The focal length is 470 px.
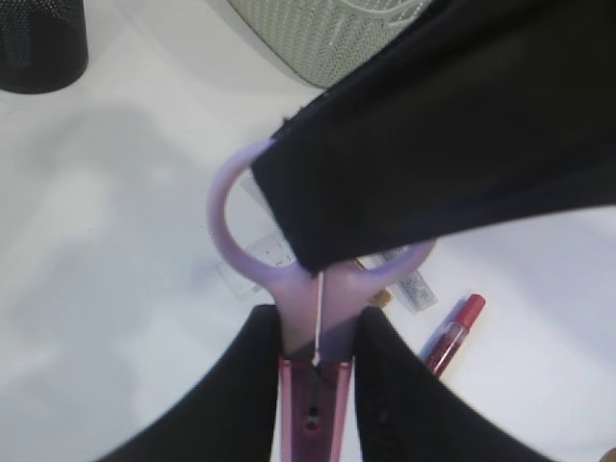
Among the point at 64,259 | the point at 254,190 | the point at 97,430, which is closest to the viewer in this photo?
the point at 97,430

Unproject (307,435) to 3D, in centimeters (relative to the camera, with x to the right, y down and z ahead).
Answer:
(0.0, 5.6, 12.0)

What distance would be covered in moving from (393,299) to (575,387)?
0.140 m

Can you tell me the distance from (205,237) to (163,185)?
1.80 inches

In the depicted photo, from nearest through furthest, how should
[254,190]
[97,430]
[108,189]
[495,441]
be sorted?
[495,441] < [97,430] < [108,189] < [254,190]

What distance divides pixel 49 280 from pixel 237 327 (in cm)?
10.5

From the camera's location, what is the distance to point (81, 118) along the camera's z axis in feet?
1.040

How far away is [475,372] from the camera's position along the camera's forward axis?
0.311 metres

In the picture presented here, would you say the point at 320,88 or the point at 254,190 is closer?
the point at 254,190

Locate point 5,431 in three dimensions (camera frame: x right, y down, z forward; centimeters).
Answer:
(-14.0, 10.0, 22.0)

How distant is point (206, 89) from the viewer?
363 mm

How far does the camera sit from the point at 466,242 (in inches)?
14.41

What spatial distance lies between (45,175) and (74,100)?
63 mm

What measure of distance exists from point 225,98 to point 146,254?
0.143 m

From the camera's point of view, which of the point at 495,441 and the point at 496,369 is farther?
the point at 496,369

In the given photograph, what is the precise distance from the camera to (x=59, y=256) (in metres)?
0.267

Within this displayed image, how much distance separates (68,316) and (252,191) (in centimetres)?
13.6

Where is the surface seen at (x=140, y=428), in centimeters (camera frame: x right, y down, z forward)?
(-8.4, 10.6, 23.8)

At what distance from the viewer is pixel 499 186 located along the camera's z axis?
0.074 m

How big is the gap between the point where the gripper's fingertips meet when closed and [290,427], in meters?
0.020

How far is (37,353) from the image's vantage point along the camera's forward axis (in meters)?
0.240

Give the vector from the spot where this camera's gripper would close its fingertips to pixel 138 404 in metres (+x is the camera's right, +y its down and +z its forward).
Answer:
(-0.089, 0.061, 0.123)

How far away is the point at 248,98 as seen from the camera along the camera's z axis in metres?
0.372

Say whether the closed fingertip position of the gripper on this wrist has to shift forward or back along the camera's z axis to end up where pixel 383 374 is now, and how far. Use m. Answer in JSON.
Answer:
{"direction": "back", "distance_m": 0.034}

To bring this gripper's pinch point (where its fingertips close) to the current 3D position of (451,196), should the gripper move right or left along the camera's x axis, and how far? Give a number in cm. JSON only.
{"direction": "right", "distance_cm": 2.1}

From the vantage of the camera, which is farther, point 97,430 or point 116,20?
point 116,20

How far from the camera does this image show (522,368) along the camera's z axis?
32.3 cm
